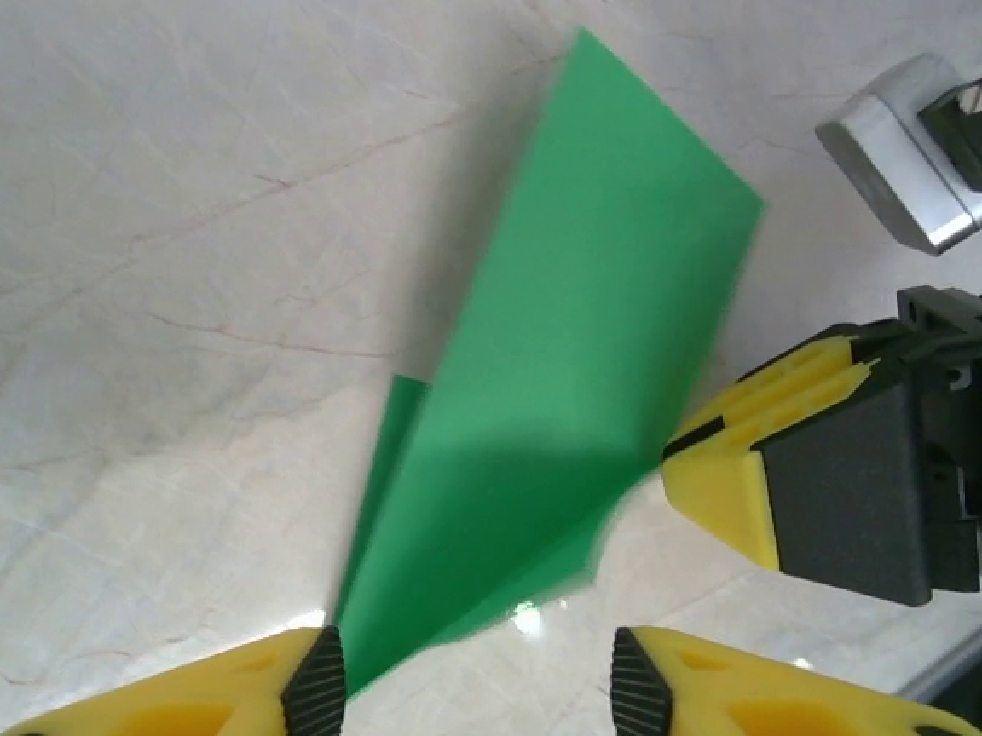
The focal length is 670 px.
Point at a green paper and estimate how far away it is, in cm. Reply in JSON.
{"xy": [604, 285], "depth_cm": 20.7}
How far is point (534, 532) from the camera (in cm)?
20.4
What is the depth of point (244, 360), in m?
0.165
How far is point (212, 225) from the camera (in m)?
0.160
